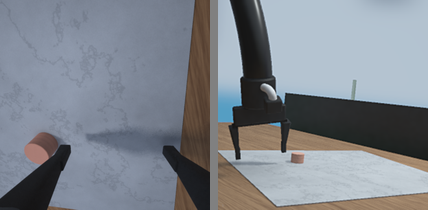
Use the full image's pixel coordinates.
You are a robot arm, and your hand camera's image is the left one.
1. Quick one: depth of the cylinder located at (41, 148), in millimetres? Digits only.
139
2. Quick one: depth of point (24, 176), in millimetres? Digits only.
202
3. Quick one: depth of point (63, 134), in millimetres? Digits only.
153
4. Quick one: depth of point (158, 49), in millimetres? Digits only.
101
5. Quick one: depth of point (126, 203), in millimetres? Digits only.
184
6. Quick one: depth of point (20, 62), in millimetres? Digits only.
127
